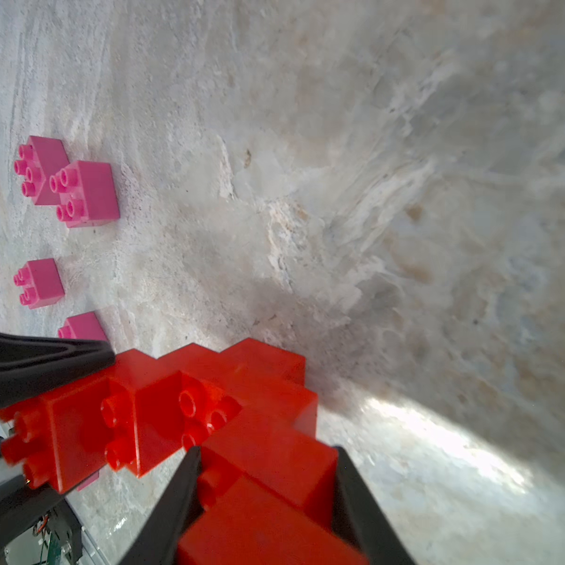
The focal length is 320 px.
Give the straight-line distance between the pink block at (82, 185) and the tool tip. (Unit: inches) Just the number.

7

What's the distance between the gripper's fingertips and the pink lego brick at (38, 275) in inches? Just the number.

10

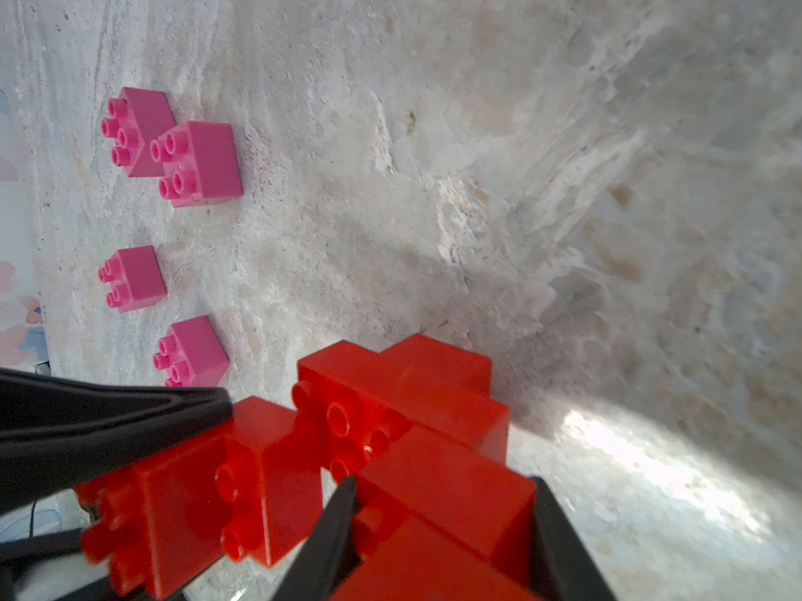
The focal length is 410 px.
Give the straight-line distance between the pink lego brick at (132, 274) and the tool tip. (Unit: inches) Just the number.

10

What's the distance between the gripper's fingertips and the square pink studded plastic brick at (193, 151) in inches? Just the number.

7

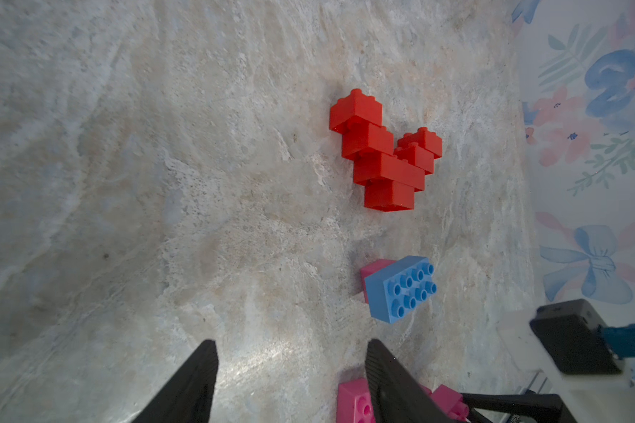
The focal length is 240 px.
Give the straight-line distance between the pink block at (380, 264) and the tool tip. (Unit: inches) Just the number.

6

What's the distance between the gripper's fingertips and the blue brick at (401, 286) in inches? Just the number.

5

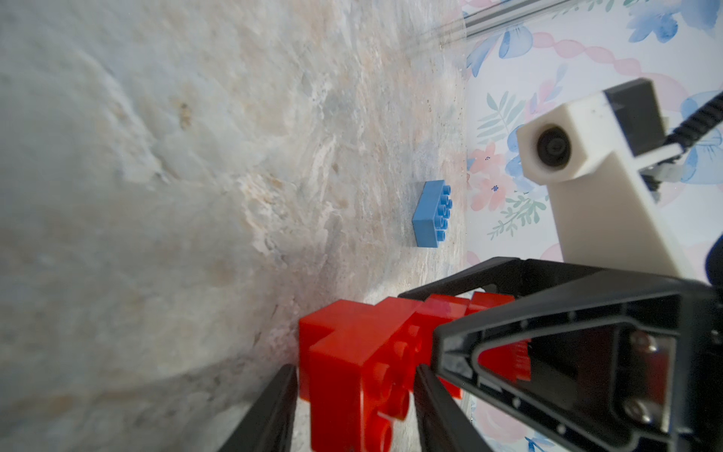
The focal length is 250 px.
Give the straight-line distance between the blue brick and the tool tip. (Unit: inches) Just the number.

6

